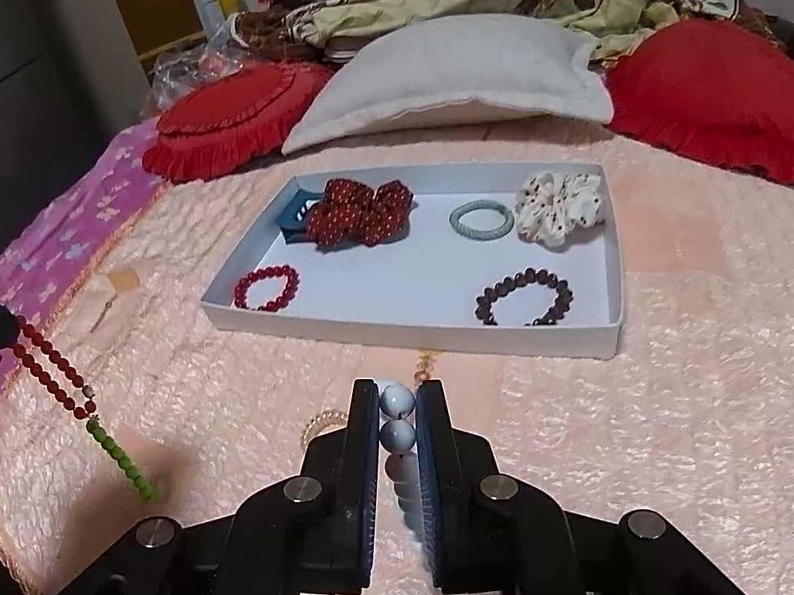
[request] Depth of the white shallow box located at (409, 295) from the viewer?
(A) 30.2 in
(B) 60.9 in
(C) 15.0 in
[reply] C
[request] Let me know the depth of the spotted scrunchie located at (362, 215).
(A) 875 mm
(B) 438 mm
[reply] B
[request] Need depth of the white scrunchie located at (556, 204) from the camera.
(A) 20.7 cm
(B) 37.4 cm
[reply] B
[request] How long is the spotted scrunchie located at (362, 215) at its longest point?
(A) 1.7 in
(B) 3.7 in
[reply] B
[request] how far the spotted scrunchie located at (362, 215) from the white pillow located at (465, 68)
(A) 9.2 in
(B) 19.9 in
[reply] A
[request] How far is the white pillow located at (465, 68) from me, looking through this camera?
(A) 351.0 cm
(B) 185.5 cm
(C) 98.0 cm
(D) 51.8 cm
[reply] D
